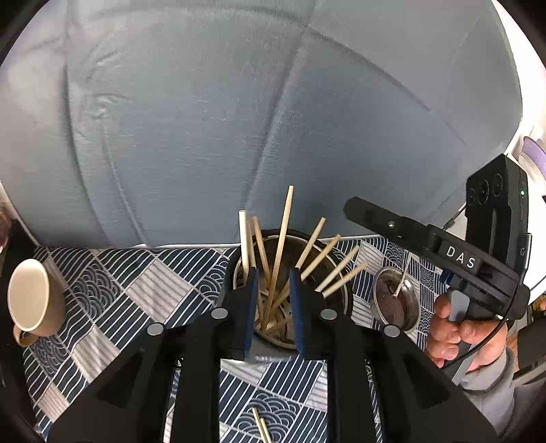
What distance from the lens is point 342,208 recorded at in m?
0.327

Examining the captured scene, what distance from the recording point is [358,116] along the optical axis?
0.623 feet

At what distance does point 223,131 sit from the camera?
0.574 feet

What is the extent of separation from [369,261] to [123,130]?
48.6 centimetres

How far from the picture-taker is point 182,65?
115mm

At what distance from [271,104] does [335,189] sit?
0.523 ft

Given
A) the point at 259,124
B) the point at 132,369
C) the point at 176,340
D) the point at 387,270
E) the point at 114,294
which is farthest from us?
the point at 387,270

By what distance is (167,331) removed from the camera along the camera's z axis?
0.214ft

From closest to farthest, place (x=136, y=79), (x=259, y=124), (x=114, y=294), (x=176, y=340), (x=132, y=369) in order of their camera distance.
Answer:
1. (x=132, y=369)
2. (x=176, y=340)
3. (x=136, y=79)
4. (x=259, y=124)
5. (x=114, y=294)

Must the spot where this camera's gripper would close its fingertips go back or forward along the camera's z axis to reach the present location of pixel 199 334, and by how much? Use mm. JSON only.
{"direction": "back", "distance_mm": 65}

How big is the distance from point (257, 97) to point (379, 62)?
0.419 ft

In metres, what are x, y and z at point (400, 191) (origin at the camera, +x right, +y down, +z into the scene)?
(0.234, -0.059, 0.330)

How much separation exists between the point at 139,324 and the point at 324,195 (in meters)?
0.313

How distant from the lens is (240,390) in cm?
20.7

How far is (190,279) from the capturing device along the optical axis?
0.935 ft

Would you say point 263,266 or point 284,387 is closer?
point 263,266

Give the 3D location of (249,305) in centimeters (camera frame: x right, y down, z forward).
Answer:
(-1.0, 3.7, 8.9)

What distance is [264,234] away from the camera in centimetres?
17.8

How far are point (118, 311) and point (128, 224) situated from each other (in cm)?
12.3

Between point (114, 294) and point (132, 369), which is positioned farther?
point (114, 294)

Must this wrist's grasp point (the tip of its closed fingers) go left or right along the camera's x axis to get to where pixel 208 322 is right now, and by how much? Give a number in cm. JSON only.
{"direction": "left", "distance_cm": 2.4}

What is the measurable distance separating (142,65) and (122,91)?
2.8cm

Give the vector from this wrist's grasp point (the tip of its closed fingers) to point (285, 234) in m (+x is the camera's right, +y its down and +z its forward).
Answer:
(0.011, -0.025, 0.048)

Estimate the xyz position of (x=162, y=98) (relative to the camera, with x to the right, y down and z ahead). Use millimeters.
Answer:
(-89, -102, 132)

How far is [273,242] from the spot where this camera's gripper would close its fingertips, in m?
0.056

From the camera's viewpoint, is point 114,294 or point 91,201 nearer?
point 91,201

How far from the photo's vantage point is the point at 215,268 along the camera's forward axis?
0.310 m
